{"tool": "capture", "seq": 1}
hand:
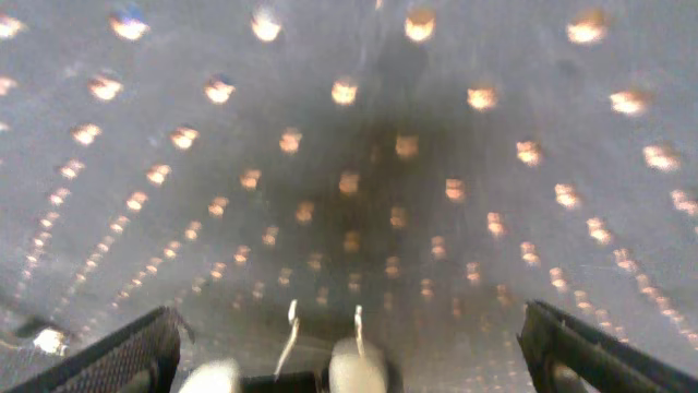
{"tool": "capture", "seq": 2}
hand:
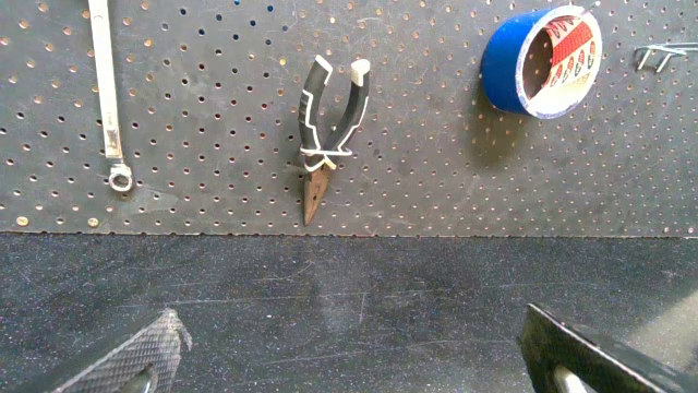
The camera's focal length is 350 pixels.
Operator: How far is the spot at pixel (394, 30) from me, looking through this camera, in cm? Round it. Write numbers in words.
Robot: thirty-one centimetres
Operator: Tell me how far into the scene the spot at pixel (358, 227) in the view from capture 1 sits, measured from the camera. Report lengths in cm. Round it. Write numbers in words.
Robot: ten centimetres
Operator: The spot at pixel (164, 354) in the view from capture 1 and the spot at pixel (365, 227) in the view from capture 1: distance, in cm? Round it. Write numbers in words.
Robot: six centimetres
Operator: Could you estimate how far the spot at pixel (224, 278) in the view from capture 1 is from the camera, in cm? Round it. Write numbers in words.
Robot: fourteen centimetres
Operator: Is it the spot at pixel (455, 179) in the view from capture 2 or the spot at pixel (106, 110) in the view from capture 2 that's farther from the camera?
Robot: the spot at pixel (455, 179) in the view from capture 2
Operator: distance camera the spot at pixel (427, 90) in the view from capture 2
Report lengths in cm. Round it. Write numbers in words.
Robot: thirty-four centimetres
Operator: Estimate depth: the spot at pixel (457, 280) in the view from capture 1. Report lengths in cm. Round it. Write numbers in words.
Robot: eleven centimetres
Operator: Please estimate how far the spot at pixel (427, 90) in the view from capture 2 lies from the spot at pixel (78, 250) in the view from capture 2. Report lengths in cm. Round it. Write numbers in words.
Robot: thirty-four centimetres
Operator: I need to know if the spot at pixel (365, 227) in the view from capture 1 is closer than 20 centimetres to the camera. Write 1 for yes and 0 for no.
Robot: 1
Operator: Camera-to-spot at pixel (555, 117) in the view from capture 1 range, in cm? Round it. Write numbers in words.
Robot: seven centimetres
